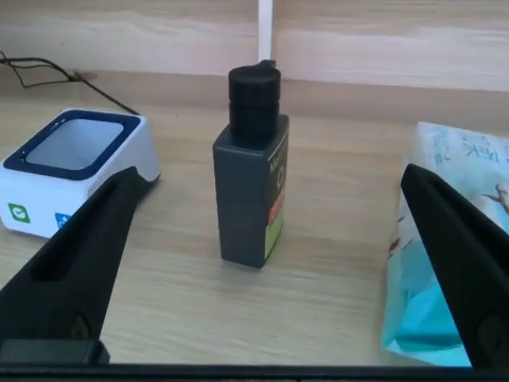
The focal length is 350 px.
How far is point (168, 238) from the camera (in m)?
0.291
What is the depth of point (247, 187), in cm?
21.7
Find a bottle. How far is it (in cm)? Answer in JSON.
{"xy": [251, 181], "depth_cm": 21.3}
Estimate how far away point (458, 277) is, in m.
0.090
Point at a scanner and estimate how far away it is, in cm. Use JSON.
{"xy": [69, 169], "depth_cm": 26.8}
